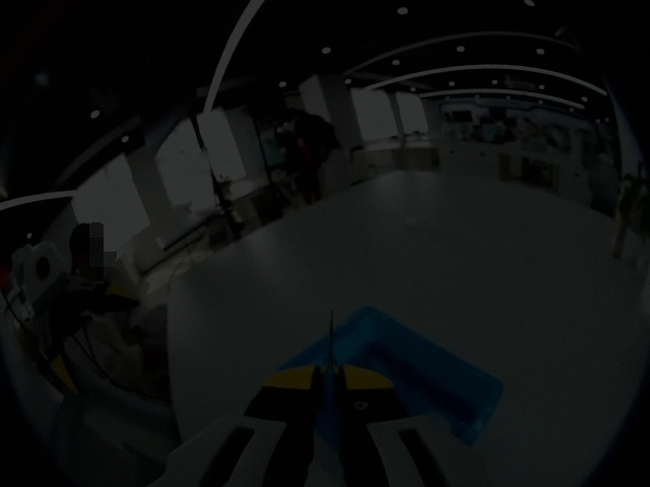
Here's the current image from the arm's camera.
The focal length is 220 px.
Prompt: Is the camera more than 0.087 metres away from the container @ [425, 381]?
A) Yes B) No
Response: A)

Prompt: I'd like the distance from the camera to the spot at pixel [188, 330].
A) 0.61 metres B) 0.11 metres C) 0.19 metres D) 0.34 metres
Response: D)

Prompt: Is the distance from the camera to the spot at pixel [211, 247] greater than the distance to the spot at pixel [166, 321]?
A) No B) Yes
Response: B)

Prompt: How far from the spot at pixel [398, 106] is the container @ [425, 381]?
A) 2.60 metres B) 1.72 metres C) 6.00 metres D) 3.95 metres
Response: C)

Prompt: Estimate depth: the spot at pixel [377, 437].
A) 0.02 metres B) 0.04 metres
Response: B)

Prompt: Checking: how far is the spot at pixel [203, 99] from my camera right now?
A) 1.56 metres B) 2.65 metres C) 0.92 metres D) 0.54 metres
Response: B)

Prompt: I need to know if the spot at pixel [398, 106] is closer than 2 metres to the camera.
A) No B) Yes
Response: A)

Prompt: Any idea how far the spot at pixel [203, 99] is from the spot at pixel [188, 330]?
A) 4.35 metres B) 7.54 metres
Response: A)

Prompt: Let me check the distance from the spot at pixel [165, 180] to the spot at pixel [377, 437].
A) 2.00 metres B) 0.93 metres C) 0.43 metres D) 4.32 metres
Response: D)

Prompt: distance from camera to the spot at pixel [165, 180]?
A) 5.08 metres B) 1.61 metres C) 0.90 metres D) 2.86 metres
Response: D)

